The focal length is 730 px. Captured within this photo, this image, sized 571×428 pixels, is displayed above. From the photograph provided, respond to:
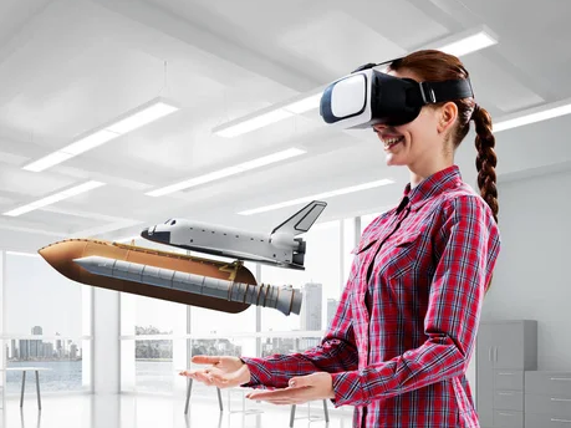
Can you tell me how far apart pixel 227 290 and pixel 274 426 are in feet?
31.4

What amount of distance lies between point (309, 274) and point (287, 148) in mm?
4716

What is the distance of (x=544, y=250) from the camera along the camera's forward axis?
9.86 meters

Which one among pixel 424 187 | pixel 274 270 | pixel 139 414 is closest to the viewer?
pixel 424 187

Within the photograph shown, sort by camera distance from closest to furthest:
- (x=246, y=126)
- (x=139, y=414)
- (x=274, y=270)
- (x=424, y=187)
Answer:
(x=424, y=187) < (x=246, y=126) < (x=139, y=414) < (x=274, y=270)

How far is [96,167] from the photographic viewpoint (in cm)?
1139

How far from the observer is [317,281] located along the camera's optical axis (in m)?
12.8

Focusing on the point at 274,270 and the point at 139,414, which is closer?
the point at 139,414

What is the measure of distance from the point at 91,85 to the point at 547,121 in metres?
5.51

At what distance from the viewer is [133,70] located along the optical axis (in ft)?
25.0

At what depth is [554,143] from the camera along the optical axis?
9088mm

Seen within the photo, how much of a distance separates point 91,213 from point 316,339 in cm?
508

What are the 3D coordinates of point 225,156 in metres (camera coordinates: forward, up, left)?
(11.23, 0.89, 0.92)

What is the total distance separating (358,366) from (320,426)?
362 inches

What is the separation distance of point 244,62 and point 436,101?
609cm

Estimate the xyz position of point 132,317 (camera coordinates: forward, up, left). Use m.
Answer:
(16.77, -2.40, 3.53)

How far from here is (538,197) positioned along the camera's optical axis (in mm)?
9994

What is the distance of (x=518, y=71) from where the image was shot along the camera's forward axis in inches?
294

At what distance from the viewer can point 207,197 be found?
13625mm

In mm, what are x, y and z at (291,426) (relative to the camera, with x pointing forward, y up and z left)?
(9806, -2852, -83)

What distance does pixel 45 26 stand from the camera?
5905 mm

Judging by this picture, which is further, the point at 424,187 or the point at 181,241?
the point at 424,187
